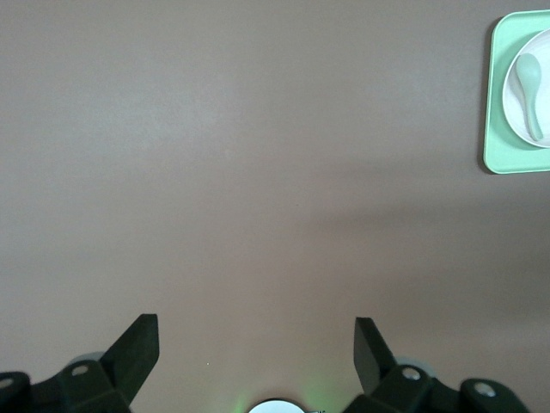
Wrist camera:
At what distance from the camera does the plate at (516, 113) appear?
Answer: Its depth is about 22.9 inches.
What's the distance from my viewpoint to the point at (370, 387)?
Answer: Depth: 4.8 inches.
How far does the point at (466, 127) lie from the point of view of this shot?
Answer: I'd estimate 23.3 inches.
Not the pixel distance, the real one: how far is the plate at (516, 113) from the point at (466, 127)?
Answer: About 3.4 inches apart.
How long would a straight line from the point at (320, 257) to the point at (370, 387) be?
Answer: Straight line: 20.5 inches.
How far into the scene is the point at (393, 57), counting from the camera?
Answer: About 22.3 inches.
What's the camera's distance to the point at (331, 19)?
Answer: I'd say 21.8 inches.
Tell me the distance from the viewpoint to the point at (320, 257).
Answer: Maybe 25.2 inches.
